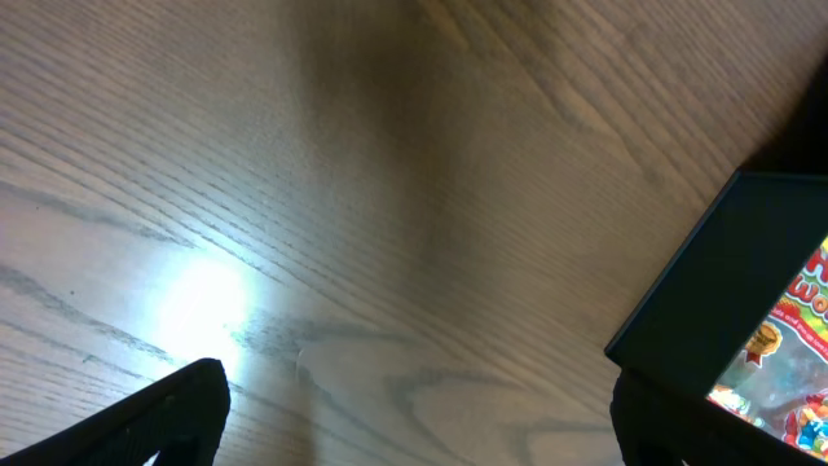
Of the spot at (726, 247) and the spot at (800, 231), the spot at (800, 231) is higher.
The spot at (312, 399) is 0.0 inches above the table.
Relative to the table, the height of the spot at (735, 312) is 2.2 inches.
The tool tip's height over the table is 6.9 inches.
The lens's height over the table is 10.1 inches.
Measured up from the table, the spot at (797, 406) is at 2.2 inches.
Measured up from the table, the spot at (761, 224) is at 1.2 inches.
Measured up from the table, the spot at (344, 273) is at 0.0 inches.
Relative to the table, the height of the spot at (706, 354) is 2.3 inches.
